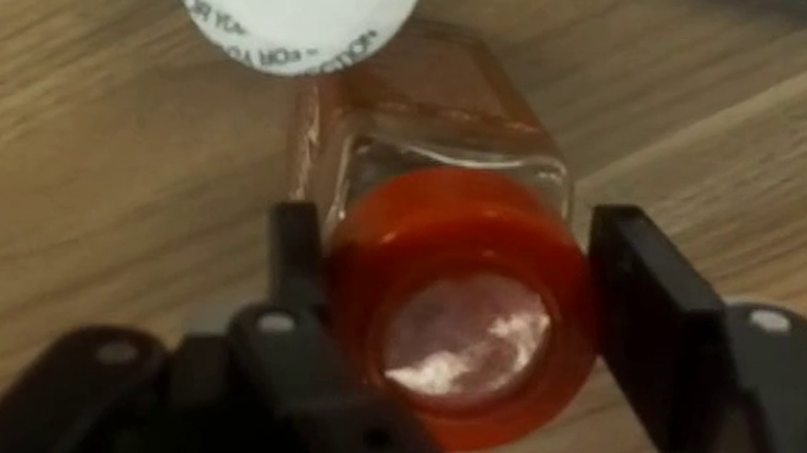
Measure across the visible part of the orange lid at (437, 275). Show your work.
Real size ≈ 4.4 cm
Opposite edges: (357, 203), (572, 396)
Apparent size = √((572 - 357)² + (396 - 203)²) = 289 px
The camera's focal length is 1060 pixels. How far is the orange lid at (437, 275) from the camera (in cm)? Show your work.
Distance from the camera = focal length × real size / apparent size = 1060 × 4.4 / 289 = 16.1 cm
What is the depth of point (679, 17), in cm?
25.2
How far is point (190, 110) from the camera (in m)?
0.26
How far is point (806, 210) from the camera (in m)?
0.27
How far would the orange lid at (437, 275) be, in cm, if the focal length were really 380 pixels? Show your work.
Distance from the camera = focal length × real size / apparent size = 380 × 4.4 / 289 = 5.8 cm
